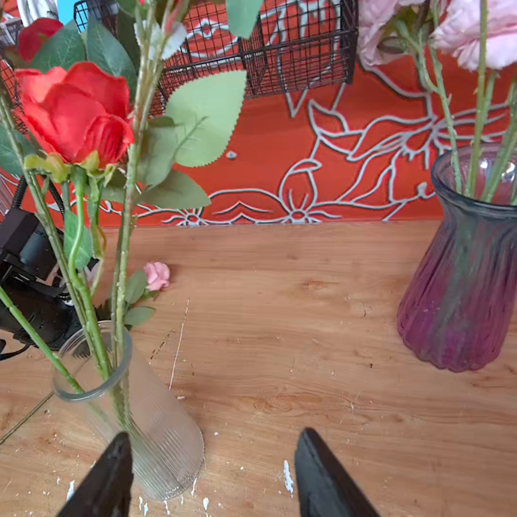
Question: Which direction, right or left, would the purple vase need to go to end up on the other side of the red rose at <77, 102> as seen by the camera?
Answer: left

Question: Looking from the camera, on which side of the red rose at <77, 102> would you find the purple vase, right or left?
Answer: right

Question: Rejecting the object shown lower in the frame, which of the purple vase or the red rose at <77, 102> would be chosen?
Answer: the red rose

